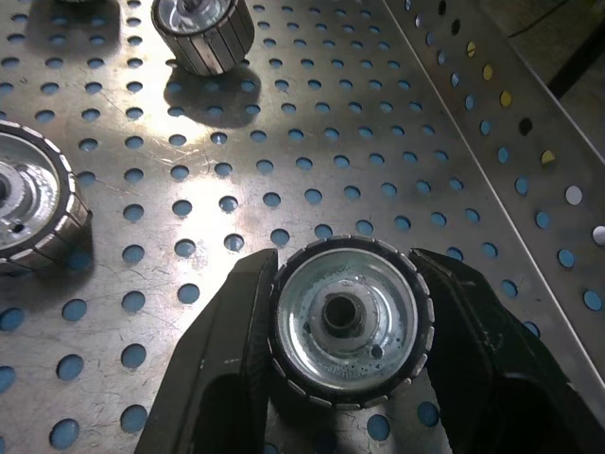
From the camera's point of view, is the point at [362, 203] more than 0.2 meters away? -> No
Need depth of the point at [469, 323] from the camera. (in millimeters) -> 72 millimeters
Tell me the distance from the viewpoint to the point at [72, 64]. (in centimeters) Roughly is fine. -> 15 centimeters
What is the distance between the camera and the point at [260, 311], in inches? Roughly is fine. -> 3 inches
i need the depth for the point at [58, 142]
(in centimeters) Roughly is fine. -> 13 centimeters
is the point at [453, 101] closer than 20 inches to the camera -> Yes
